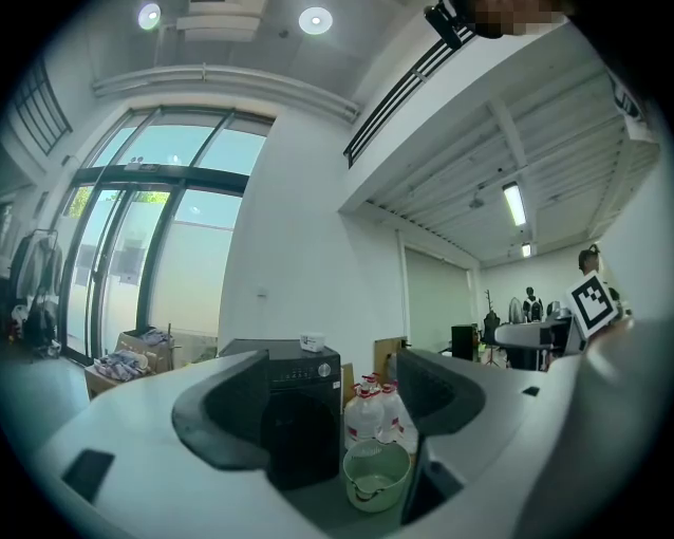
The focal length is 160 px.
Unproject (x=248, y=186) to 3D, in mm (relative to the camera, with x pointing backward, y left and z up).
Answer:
(-1603, 1025, 970)

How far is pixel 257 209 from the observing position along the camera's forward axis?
159.3cm

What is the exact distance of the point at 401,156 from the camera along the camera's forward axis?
48.20 inches

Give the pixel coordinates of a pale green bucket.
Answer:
[375, 477]

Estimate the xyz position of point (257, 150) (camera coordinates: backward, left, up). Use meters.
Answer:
(-2.115, 1.309, 1.964)

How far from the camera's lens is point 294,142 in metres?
2.05

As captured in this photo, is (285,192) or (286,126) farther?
(286,126)

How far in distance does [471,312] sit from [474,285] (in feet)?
2.49

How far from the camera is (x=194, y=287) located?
142.3cm

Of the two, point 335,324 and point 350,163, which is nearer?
point 335,324

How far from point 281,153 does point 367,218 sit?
1.55 m

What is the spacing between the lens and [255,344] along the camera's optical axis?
35.27 inches

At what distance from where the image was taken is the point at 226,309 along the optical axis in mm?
1256

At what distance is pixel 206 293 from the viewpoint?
1.47m

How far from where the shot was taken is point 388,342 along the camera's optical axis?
6.297ft

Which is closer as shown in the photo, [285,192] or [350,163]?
[285,192]

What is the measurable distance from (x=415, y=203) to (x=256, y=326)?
2596 millimetres

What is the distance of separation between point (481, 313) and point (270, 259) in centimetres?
534.9
